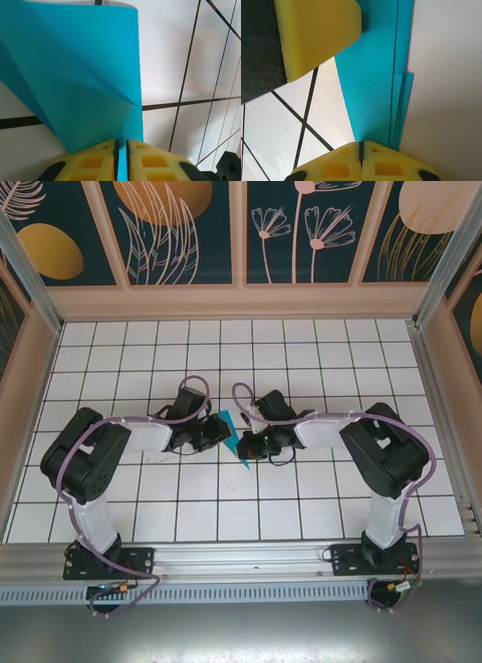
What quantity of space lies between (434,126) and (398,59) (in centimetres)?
3.1

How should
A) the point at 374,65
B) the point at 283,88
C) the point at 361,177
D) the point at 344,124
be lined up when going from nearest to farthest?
1. the point at 361,177
2. the point at 374,65
3. the point at 344,124
4. the point at 283,88

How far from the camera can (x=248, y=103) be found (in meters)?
0.19

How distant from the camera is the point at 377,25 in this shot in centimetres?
7.8

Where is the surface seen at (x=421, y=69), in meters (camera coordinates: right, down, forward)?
(0.024, -0.009, 0.072)

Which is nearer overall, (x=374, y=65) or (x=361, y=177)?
(x=361, y=177)

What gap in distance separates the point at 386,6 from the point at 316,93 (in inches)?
2.68

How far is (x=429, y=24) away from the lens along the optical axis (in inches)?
2.65

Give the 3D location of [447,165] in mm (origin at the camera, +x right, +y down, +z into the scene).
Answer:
(34, 30, 73)

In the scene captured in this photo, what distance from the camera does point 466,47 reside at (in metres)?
0.06

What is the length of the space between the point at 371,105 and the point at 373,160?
0.03 metres

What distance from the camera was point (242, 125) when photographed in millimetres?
210

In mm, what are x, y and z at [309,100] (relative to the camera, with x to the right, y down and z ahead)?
(-35, 7, 121)

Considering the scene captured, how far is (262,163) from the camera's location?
19.1 centimetres

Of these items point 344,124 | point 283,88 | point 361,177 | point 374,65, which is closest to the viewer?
point 361,177

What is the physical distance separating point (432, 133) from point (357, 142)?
0.03 meters

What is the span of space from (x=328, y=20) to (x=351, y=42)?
1.5cm

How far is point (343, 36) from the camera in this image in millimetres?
68

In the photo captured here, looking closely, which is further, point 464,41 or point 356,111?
point 356,111

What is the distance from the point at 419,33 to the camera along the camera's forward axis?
0.230 ft

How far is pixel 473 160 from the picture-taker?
2.62 inches

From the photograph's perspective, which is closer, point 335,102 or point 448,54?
point 448,54

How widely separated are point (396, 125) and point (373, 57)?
3.3 cm
